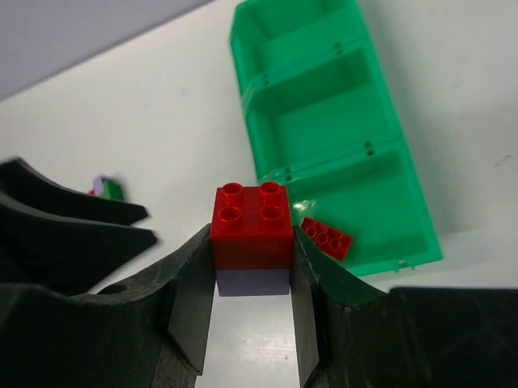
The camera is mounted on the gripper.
### Suppose the frame gets spun around a half turn. Would the small green lego at column 109, row 187 then be to the right or left of the flat red lego at column 326, row 238? Return JSON.
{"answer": "right"}

### Ignoring the half of the frame that the small green lego at column 109, row 187 is in, which half remains to look at, right or left? Return JSON.
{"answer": "right"}

### Pulled directly away from the camera, would the small green lego at column 109, row 187 lead the way ahead of the purple lego at column 252, row 281? Return JSON.
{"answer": "yes"}

### Going to the flat red lego at column 326, row 238 and then back again, does the gripper move rightward first, in the camera's view? Return JSON.
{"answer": "yes"}

### Someone says the purple lego at column 252, row 281 is farther from the camera than the flat red lego at column 326, row 238. Are they right? Return JSON.
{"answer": "no"}

